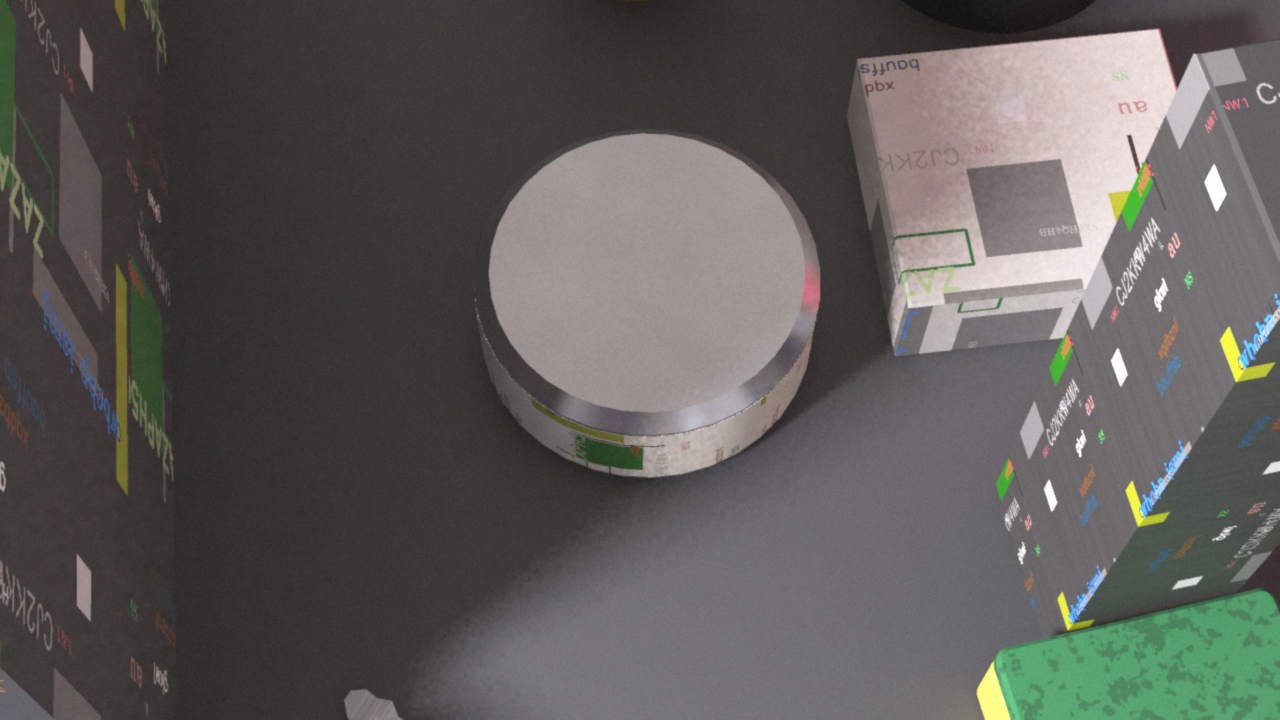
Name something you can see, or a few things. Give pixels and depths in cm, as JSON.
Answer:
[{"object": "box", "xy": [1000, 178], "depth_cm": 47.9}]

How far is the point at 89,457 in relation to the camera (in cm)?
38.9

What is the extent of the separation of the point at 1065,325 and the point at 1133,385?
4.95 inches

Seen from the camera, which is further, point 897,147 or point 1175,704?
point 897,147

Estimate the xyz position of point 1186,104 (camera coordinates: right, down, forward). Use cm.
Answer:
(9.0, -4.2, 31.1)

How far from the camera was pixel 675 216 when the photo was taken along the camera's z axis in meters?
0.467

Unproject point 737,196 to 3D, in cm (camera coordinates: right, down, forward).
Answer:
(2.4, -4.1, 47.0)

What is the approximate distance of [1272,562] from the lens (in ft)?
1.527

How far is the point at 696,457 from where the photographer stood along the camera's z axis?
46.3 cm

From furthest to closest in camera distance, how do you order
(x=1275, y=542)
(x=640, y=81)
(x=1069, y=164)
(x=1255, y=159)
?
(x=640, y=81)
(x=1069, y=164)
(x=1275, y=542)
(x=1255, y=159)

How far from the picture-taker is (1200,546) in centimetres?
39.5

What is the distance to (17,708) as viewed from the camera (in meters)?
0.333

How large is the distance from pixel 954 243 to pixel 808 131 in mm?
67

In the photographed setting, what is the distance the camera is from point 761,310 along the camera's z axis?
17.95 inches

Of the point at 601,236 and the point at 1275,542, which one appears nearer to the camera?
the point at 1275,542

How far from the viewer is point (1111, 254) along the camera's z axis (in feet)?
1.177

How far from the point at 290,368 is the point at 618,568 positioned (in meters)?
0.101

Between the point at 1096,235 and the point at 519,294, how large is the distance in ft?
0.474
